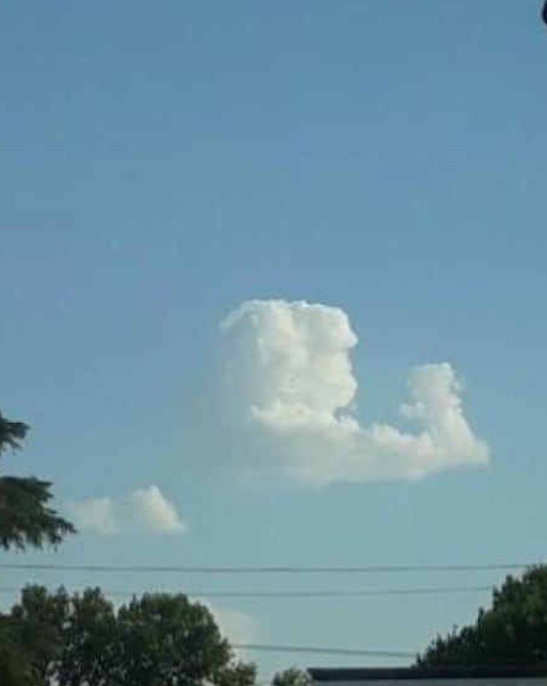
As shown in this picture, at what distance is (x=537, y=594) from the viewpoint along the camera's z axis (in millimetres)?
65198

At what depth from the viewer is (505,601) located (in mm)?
65084

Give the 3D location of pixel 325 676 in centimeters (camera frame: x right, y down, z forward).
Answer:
(48, 308, 2073)

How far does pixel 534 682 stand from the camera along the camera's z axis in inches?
840

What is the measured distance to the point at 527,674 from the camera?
21.8 meters

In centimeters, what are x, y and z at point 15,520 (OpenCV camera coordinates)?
(-613, 421, 5331)

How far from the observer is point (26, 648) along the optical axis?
52.9 m

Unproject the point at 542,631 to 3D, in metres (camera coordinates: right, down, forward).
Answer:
(7.48, 8.01, 62.37)

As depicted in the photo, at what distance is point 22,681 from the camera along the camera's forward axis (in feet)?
170

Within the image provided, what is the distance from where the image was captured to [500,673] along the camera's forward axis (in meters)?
21.7

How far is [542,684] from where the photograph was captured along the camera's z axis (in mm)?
21235

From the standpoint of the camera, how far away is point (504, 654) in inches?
2432
